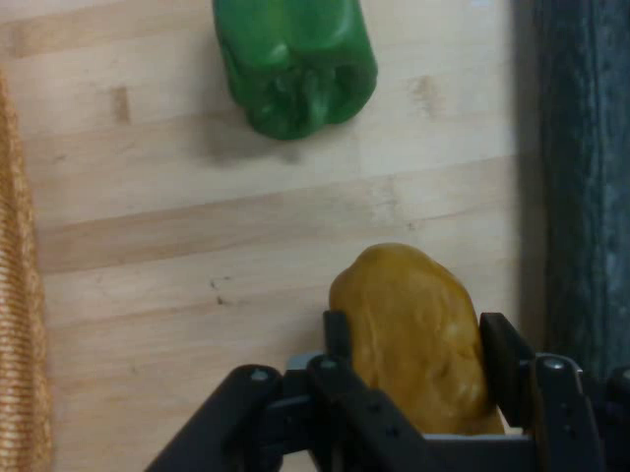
The wooden cutting board seen at (177,246) lies at roughly 28 cm from the camera.
Straight-line distance, the wooden cutting board seen at (177,246) to the green bell pepper seen at (295,59): 11 cm.
The range from the camera to the orange-yellow potato-like vegetable seen at (418,329) is 17 cm.
